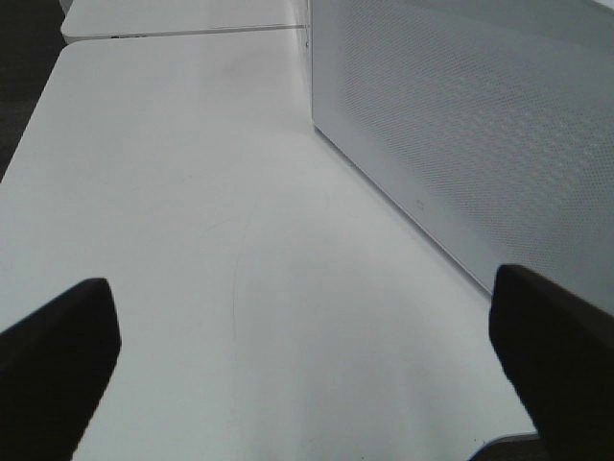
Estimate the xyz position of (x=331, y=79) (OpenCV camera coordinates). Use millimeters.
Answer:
(26, -128, 468)

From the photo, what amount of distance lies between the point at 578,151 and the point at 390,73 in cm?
16.3

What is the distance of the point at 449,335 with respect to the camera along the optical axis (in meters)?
0.367

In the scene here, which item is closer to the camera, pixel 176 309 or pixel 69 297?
pixel 69 297

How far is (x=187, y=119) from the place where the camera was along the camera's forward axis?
1.839 feet

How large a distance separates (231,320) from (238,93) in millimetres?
315

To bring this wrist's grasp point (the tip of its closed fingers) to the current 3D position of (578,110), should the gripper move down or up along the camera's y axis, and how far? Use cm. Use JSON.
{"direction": "up", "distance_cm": 8.3}

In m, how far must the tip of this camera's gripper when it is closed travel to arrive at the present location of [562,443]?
0.059

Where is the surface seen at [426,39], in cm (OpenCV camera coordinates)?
(8.4, -11.8, 33.0)

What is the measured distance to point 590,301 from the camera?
29.6cm

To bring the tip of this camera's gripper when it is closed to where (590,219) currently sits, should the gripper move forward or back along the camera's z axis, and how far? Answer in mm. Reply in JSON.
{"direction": "forward", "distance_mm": 150}

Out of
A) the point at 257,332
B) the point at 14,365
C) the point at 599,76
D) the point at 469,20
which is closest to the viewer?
the point at 14,365

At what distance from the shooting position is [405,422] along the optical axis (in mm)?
326

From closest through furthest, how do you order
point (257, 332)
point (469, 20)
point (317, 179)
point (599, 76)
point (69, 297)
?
point (69, 297)
point (599, 76)
point (469, 20)
point (257, 332)
point (317, 179)

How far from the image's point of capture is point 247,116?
0.560 metres

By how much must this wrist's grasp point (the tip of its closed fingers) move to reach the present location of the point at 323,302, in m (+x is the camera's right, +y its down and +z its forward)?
(0.015, 0.045, 0.270)

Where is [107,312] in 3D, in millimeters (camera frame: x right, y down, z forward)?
(-48, 25, 117)

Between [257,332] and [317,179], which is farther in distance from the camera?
[317,179]

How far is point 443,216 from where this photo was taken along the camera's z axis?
1.314 feet

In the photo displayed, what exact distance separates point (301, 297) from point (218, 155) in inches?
7.96

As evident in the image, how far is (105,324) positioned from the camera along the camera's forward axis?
11.4 centimetres

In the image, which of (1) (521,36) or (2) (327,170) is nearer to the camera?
(1) (521,36)

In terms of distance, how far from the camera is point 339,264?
0.415m

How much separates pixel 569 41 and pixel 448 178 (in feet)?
0.472

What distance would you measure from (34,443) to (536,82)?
27.8cm

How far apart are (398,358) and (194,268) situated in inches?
7.42

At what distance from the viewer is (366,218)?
44.8 cm
